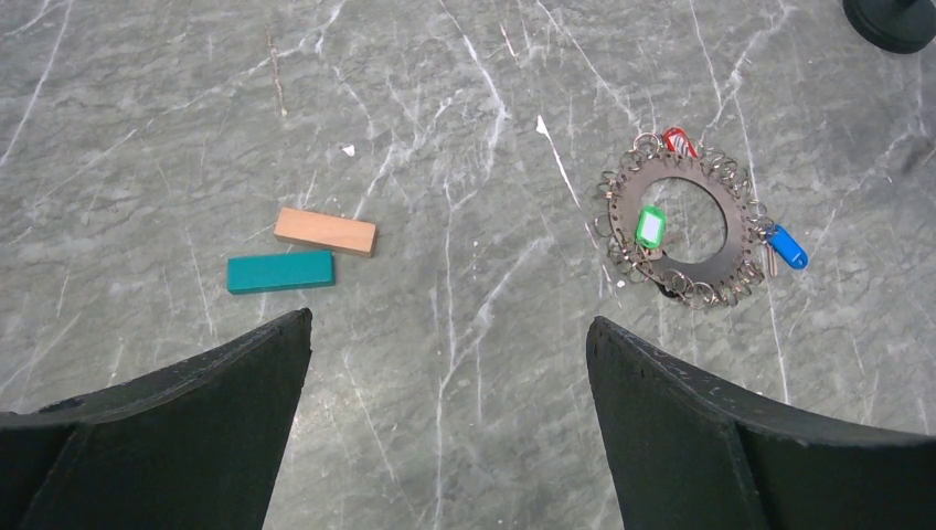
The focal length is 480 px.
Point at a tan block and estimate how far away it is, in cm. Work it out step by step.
Location: (325, 232)
Edge pixels: (275, 222), (376, 241)
Apparent size = √((376 - 275)² + (241 - 222)²) = 103 px
Real size ≈ 7.9 cm
Depth = focal length · real size / apparent size = 480 · 7.9 / 103 = 36.8 cm
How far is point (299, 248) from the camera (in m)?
0.38
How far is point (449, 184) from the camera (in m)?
0.41
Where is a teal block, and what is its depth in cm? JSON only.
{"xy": [282, 271], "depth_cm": 35.9}
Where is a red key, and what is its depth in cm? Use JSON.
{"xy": [678, 139], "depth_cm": 45.7}
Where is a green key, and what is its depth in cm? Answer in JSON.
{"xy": [650, 229], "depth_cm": 41.6}
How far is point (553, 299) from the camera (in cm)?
39.2
